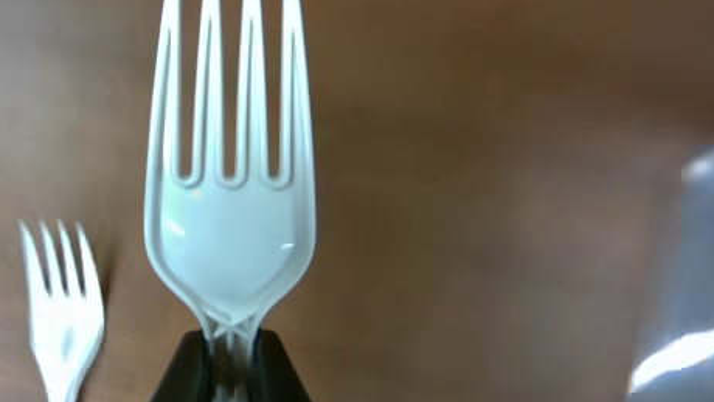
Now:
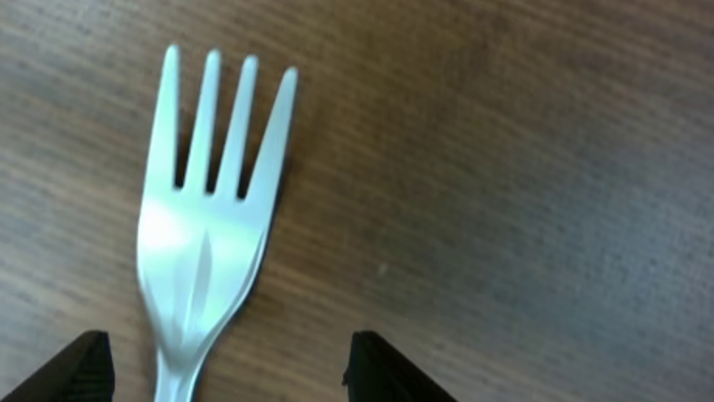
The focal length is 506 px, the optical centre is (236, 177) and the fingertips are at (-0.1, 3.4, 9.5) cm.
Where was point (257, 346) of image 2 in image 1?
[111, 387]
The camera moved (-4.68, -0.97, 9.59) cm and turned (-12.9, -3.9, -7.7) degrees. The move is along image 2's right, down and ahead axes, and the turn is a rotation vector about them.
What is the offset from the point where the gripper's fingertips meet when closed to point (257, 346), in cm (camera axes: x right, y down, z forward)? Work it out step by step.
In image 1: (111, 387)
Lens distortion: small
Without the rotation = (111, 387) rotated by (12.9, 3.9, 7.7) degrees = (136, 247)
Disparity in x = 136 - 257 = -121 px
Pixels from centre = 136 - 236 = -100 px
Depth = (focal length × move right - pixels from centre × move ahead) / disparity = (506 × (-4.68) - (-100) × 9.59) / (-121) = (-2368.08 - (-959)) / (-121) = -1409.08 / (-121) = 11.6 cm
Right of the camera = (x - centre x) × depth / focal length = (257 - 236) × 11.6 / 506 = 0.5 cm
Down from the camera = (y - centre y) × depth / focal length = (346 - 177) × 11.6 / 506 = 3.9 cm
From the fingertips = (right, down, depth) - fingertips = (0.5, 3.9, 11.6) - (-0.1, 3.4, 9.5) = (0.6, 0.5, 2.1) cm
Between the fingers? no
